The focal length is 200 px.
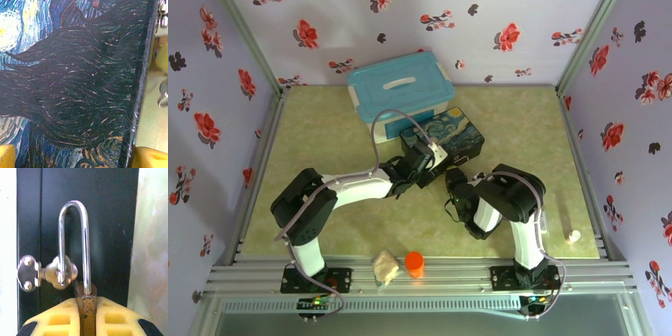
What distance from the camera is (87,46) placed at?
11.1 centimetres

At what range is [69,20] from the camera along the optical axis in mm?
118

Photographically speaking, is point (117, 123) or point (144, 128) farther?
point (144, 128)

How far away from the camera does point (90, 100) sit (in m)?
0.102

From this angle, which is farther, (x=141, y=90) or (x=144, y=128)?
(x=144, y=128)

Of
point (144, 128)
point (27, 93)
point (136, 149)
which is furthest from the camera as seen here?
point (144, 128)

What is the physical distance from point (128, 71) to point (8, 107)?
0.070 m

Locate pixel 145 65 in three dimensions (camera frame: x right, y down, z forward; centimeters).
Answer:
(3.1, -0.9, 9.9)

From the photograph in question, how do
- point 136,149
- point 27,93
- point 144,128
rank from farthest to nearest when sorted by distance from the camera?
point 144,128 → point 27,93 → point 136,149

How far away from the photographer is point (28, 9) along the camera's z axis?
0.127 m

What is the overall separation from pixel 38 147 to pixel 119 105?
0.155ft

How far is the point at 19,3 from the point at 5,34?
24mm

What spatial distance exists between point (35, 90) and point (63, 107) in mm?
20

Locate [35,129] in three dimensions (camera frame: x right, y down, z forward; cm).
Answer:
(-2.6, 2.5, 10.4)

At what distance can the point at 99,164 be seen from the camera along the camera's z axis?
0.301 ft

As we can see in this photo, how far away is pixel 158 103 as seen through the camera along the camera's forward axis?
16.1 centimetres

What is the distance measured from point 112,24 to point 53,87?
0.158 feet

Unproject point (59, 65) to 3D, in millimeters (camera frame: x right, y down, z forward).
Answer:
(-14, -11, 112)

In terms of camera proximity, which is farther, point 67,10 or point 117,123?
point 67,10

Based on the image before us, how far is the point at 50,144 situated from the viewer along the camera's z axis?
0.328 feet

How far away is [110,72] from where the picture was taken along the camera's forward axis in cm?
10.3

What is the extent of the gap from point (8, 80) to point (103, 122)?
0.062m

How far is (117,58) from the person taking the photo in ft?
0.342
